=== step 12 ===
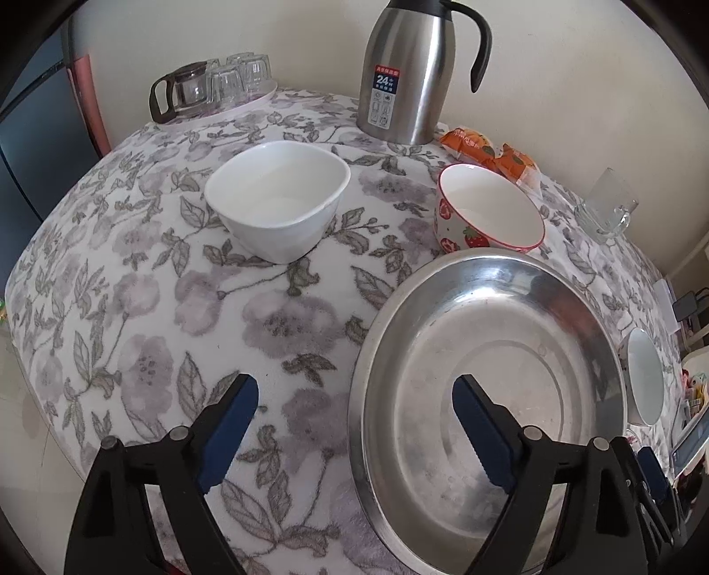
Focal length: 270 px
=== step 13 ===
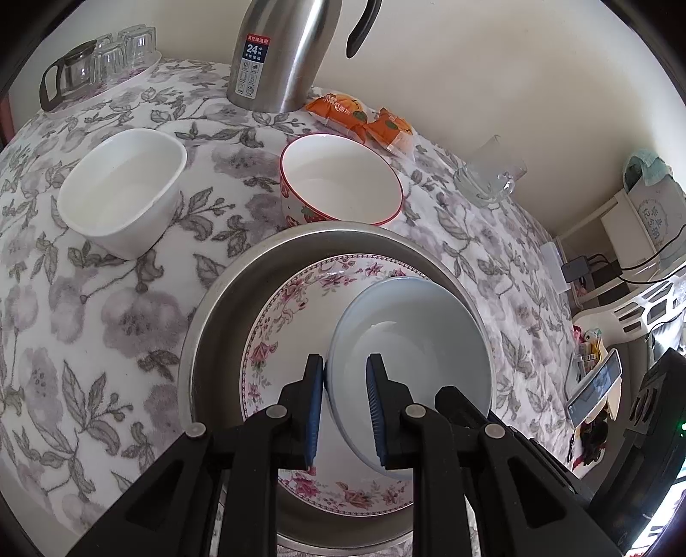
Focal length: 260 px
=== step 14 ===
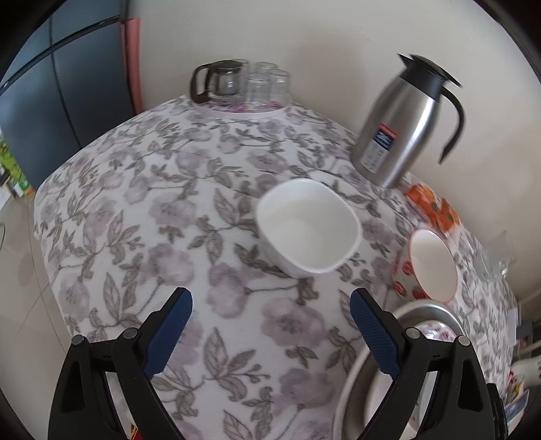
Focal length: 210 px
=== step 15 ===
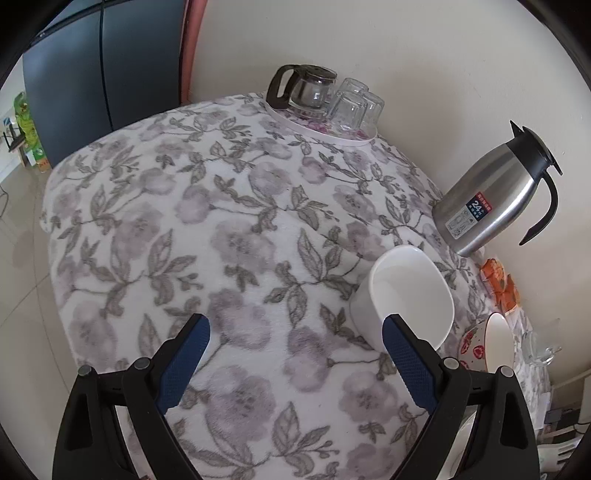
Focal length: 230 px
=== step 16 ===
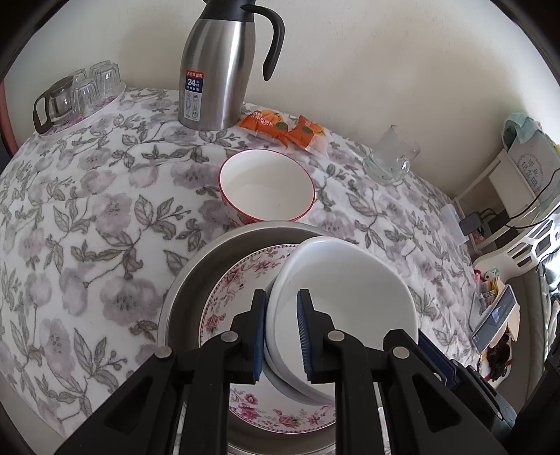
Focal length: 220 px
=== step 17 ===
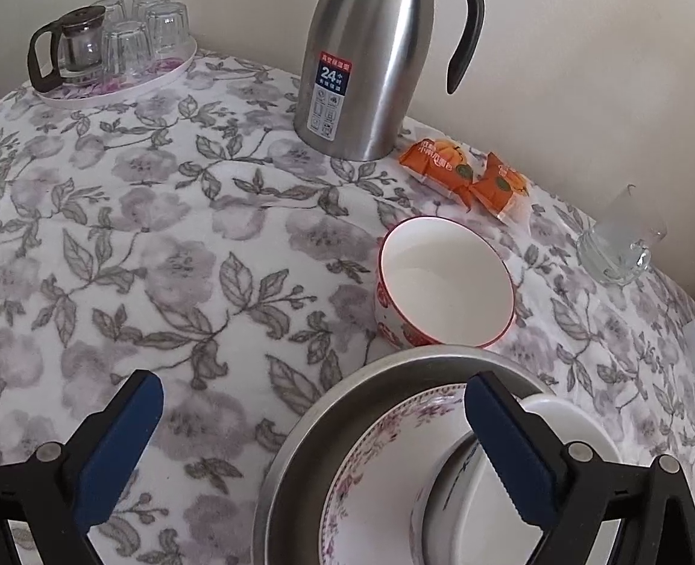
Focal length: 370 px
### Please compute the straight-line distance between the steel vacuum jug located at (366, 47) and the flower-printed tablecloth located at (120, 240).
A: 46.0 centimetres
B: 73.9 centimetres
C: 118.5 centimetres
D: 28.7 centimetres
D

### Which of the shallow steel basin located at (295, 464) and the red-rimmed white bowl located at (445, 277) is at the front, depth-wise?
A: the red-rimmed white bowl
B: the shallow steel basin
B

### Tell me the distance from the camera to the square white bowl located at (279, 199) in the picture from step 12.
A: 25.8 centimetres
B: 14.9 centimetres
A

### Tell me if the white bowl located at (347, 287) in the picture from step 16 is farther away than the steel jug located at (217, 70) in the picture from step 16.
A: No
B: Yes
A

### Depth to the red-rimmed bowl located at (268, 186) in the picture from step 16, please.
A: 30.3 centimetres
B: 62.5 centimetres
A

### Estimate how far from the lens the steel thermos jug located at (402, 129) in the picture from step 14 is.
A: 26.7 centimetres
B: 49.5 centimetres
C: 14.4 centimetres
A

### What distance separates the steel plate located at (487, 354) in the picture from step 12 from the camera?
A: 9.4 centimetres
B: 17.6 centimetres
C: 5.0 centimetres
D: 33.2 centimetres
B

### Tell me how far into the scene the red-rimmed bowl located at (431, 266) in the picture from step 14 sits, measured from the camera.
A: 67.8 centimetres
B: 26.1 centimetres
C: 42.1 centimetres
B

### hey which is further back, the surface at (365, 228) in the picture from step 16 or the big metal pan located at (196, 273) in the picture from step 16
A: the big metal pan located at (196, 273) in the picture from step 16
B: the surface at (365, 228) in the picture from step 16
B

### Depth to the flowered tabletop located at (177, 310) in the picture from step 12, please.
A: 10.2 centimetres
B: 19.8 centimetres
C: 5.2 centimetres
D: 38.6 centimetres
B

